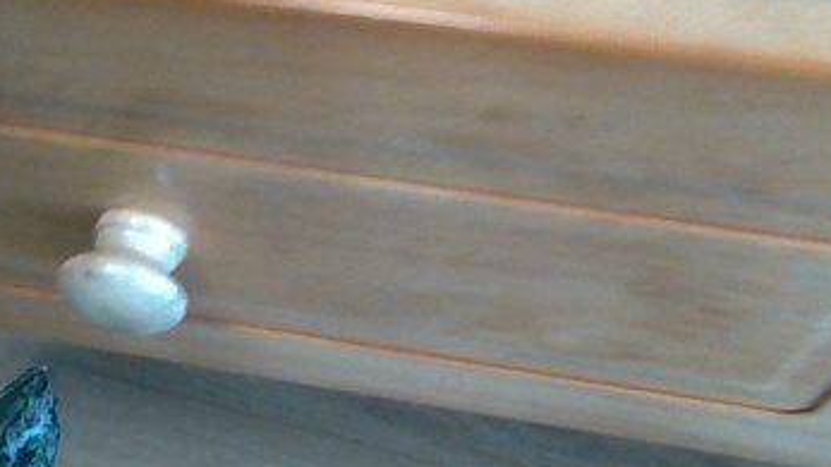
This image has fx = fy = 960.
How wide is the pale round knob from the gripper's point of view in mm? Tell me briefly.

I'd say 21 mm.

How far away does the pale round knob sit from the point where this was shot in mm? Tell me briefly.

Somewhere near 178 mm.

